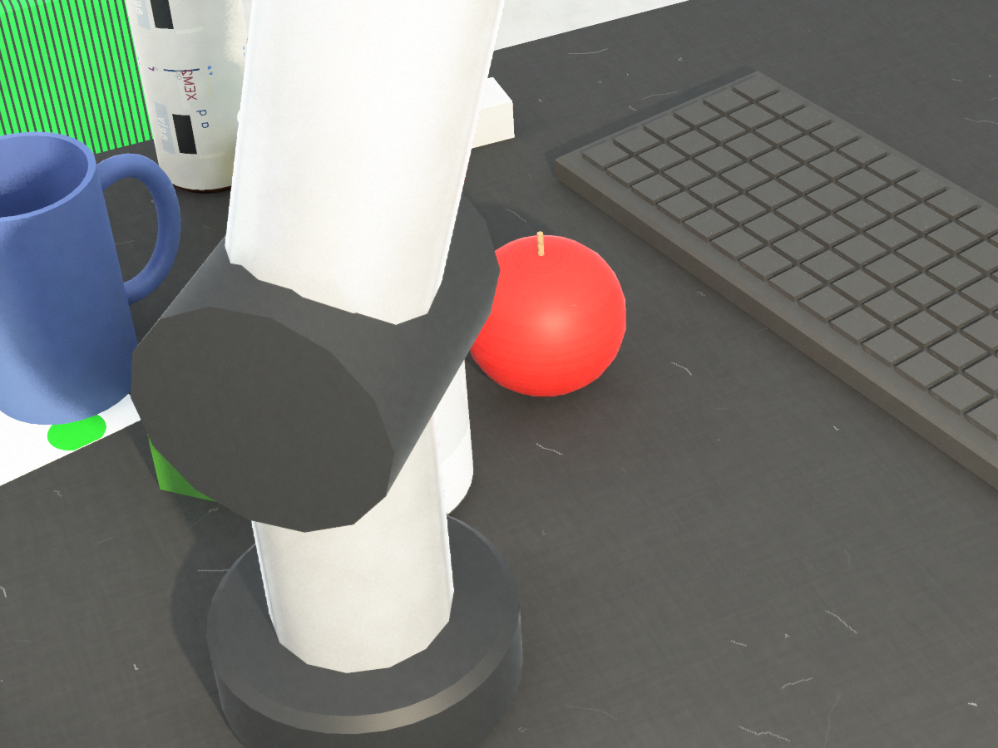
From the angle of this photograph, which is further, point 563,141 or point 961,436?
point 563,141

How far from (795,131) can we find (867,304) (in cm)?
13.9

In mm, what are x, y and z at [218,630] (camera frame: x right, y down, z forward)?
(-95, 87, 607)

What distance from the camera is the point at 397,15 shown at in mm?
426

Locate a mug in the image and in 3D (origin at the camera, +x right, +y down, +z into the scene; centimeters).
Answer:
[70,277], at (-17.0, -3.8, 71.1)

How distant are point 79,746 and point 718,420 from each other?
0.28 meters

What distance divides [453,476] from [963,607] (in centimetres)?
19.3

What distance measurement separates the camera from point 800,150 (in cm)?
85.2

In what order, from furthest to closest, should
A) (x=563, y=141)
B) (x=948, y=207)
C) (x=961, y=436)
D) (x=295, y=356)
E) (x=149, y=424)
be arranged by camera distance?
(x=563, y=141) > (x=948, y=207) > (x=961, y=436) > (x=149, y=424) > (x=295, y=356)

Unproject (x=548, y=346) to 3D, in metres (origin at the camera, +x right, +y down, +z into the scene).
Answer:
(0.020, -0.011, 0.708)

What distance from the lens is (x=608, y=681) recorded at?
0.63 m

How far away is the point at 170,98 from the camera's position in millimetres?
844

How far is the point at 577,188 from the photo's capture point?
33.81 inches

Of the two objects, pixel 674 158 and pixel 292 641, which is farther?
pixel 674 158

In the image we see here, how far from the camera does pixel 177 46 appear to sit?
82.5cm

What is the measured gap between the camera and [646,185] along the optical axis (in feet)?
2.74

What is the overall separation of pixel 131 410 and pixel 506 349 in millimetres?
165

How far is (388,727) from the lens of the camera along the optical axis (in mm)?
576
